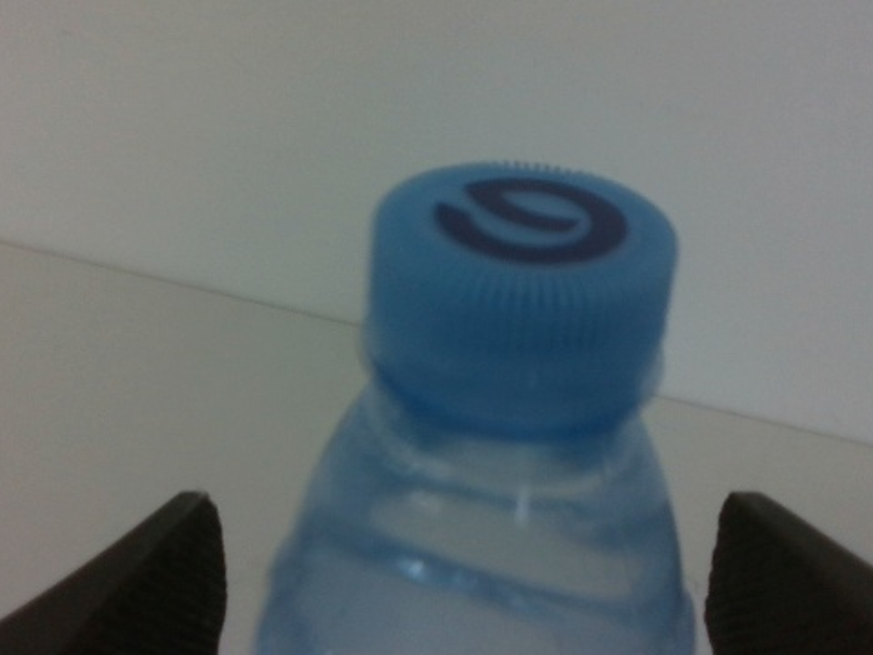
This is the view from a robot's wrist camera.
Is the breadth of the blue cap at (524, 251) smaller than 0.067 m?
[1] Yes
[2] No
2

